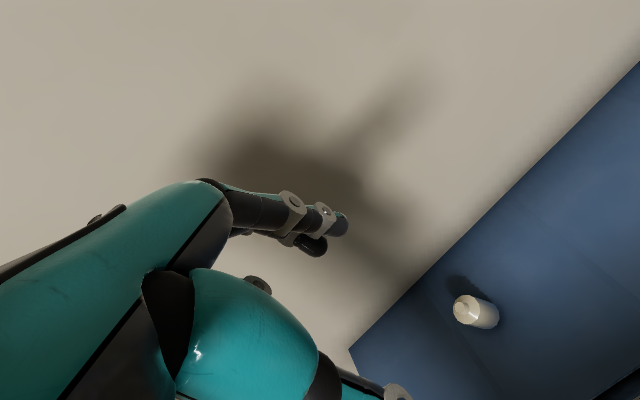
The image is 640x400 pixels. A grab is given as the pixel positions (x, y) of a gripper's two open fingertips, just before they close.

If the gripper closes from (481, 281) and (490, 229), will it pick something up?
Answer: No

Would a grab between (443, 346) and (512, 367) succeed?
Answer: No

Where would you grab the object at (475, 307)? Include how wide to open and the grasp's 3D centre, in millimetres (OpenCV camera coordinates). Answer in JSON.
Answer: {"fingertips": [[474, 341], [485, 286]], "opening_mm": 44, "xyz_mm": [127, 90, 291]}

